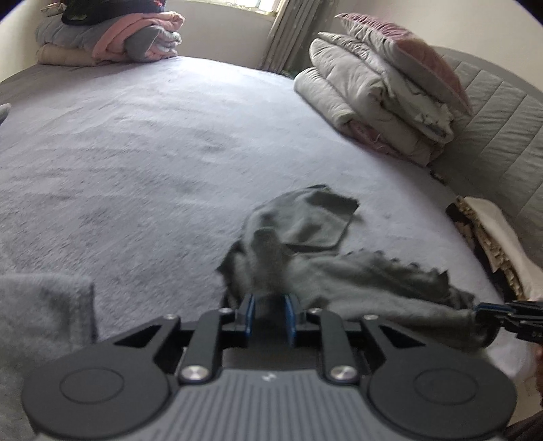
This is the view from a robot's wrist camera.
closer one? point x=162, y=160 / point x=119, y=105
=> Point x=162, y=160.
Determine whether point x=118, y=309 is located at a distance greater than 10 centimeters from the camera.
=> Yep.
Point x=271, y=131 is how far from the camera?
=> 56.8 centimeters.
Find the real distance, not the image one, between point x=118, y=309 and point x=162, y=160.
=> 24.7 centimeters.
